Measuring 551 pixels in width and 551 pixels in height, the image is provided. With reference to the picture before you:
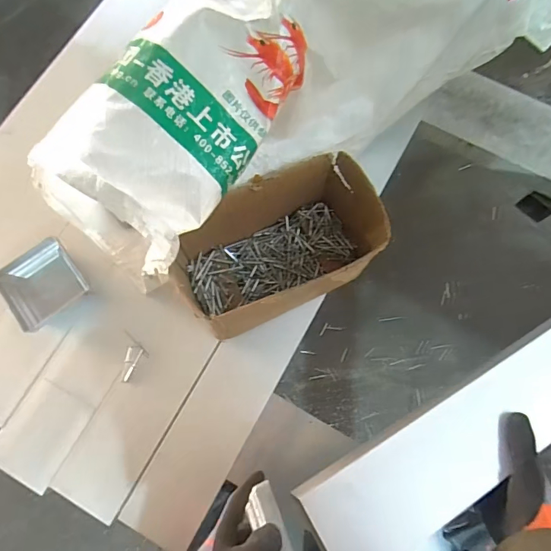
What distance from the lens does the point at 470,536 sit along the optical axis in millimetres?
604

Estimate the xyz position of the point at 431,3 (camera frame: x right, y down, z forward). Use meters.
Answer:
(0.180, -0.313, 0.499)

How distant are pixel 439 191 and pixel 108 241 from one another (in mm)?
1141

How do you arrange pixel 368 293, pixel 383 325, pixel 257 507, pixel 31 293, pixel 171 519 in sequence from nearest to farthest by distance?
pixel 257 507 → pixel 171 519 → pixel 31 293 → pixel 383 325 → pixel 368 293

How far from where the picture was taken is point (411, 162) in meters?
1.417

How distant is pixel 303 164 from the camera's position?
1.727ft

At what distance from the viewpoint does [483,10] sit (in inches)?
21.92

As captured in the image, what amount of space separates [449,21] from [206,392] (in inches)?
22.39

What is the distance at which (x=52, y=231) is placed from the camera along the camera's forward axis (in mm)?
663

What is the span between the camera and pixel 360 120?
57.3 cm

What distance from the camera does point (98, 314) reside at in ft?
2.037

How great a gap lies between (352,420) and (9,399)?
91.7 centimetres

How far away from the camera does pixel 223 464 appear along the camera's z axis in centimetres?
58.3

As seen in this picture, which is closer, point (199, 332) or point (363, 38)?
point (363, 38)

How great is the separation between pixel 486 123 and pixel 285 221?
474 millimetres

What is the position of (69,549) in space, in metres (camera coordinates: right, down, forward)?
(-0.561, 0.747, 1.185)

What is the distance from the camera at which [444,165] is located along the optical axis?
4.593ft

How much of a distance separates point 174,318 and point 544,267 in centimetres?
127.3

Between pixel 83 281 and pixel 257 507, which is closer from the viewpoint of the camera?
pixel 257 507

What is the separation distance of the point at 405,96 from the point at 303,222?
0.708 ft

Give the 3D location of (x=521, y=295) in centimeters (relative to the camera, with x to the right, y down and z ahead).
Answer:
(81.1, 6.8, 143.6)

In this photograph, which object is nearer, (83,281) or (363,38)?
(363,38)

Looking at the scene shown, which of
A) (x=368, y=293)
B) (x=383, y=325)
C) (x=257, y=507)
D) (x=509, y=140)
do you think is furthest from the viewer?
(x=368, y=293)
